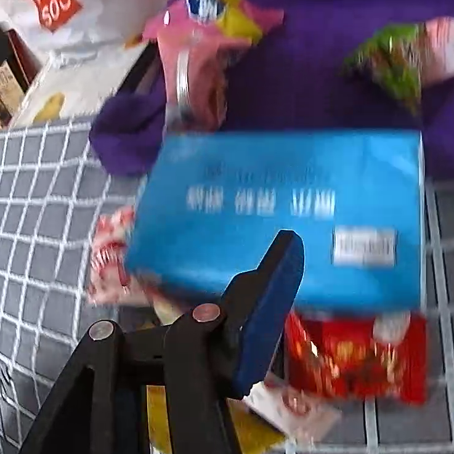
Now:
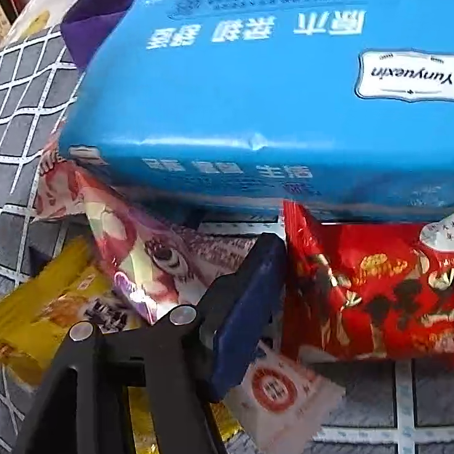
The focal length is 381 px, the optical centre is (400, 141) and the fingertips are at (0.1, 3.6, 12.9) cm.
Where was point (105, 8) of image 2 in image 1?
[126, 124]
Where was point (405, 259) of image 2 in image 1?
[364, 344]
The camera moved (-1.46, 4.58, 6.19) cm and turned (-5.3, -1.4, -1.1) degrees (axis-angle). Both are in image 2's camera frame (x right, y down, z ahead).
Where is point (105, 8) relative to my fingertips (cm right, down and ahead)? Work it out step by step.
Same point in image 1: (126, 124)
Lens distortion: too large to triangulate
Depth ≈ 19.2 cm
Right of the camera ≈ -20.5 cm
Down from the camera ≈ -9.2 cm
Offset = (right, down, depth) - fingertips = (-20.5, -9.2, 19.2) - (0.1, 3.6, 12.9) = (-20.6, -12.8, 6.3) cm
Between the fingers? no
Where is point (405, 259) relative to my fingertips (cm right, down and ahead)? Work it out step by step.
Same point in image 1: (364, 344)
Lens distortion: too large to triangulate
Depth ≈ 9.7 cm
Right of the camera = (x - centre x) × depth / focal length = (405 - 400) × 9.7 / 381 = 0.1 cm
Down from the camera = (y - centre y) × depth / focal length = (259 - 141) × 9.7 / 381 = 3.0 cm
Offset = (right, down, depth) - fingertips = (0.1, 3.0, 9.7) - (0.1, 3.6, 12.9) = (0.0, -0.6, -3.2) cm
Between the fingers? maybe
